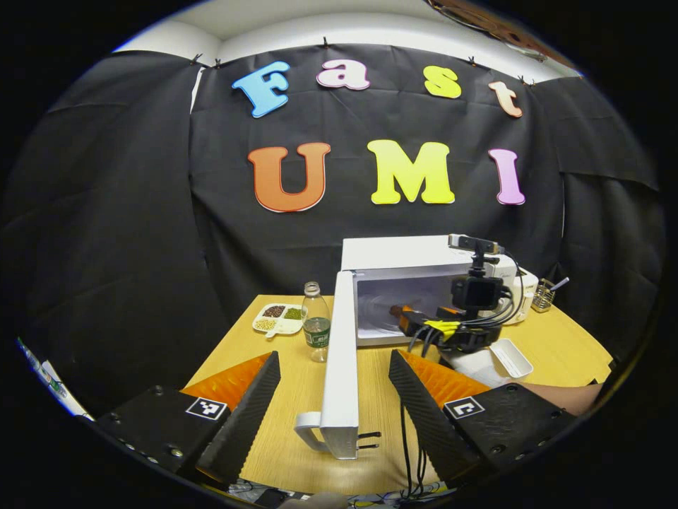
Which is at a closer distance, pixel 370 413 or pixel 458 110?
pixel 370 413

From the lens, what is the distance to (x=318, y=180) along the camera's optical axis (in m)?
0.773

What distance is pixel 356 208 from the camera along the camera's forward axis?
2.639 ft

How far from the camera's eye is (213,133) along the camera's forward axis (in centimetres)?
66.0

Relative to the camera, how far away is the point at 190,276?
703mm

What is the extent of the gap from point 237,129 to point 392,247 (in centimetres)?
75.3

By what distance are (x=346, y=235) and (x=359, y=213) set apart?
0.332 ft

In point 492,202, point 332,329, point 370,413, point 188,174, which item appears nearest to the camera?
point 332,329

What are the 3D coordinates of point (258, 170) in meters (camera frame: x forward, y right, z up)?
(0.739, -0.296, 0.349)

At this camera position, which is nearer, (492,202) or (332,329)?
(332,329)

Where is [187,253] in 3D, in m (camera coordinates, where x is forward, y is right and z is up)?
(0.692, -0.553, 0.006)

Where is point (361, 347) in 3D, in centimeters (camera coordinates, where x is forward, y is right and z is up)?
(50.4, 5.4, -25.6)

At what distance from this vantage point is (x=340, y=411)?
128mm

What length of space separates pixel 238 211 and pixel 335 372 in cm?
75.1

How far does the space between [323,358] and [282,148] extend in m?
0.780

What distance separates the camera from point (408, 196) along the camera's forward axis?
80.2 centimetres

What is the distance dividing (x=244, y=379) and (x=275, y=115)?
933 mm

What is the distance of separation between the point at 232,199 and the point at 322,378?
0.720 metres

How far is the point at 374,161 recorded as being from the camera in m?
0.772

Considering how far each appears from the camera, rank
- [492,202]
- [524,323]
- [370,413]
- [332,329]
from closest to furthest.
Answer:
[332,329] < [370,413] < [524,323] < [492,202]

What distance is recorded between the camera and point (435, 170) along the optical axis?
77.6cm

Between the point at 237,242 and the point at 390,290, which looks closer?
the point at 390,290

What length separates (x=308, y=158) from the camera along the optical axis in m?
0.752
